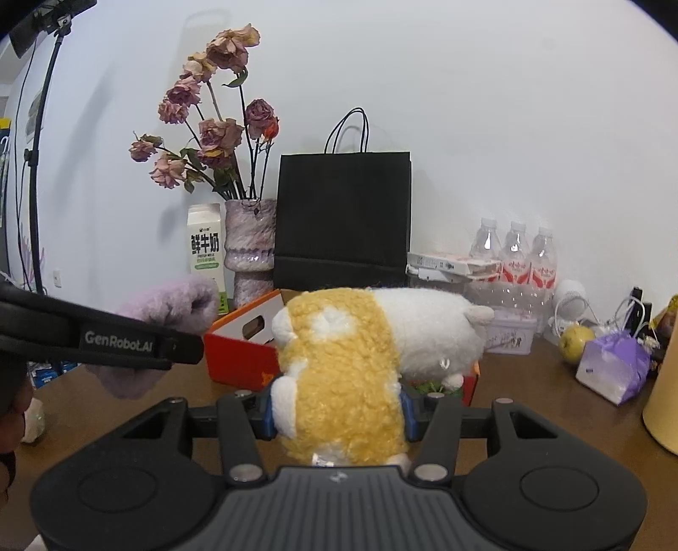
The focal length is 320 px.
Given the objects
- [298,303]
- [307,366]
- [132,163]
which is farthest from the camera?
[132,163]

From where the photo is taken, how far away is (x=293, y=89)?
59.7 cm

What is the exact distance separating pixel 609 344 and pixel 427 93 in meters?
0.57

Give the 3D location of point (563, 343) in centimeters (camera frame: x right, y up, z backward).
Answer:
(38.5, -6.6, -44.2)

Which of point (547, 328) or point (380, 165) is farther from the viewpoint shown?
point (547, 328)

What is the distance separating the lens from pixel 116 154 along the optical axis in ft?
2.60

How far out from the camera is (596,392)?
348 millimetres

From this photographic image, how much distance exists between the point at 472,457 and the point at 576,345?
0.31 meters

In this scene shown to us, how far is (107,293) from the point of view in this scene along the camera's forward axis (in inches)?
38.25

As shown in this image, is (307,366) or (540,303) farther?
(540,303)

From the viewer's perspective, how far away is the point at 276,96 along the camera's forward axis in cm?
61.1

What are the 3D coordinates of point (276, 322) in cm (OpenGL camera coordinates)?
(-2.9, -0.8, -13.9)

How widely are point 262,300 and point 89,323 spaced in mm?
436

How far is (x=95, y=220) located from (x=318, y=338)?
1.25 m

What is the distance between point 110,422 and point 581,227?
2.836 ft

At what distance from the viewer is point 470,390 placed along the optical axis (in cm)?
29.1

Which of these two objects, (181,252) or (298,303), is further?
(181,252)

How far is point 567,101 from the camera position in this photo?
434 mm

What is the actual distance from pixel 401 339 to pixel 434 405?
4.3 cm

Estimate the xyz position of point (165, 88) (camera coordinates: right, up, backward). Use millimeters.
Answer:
(-527, 657, -675)

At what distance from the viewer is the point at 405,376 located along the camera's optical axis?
142mm

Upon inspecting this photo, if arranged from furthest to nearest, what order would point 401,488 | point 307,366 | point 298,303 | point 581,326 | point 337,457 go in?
1. point 581,326
2. point 298,303
3. point 307,366
4. point 337,457
5. point 401,488

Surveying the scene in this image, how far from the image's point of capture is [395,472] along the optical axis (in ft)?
0.18
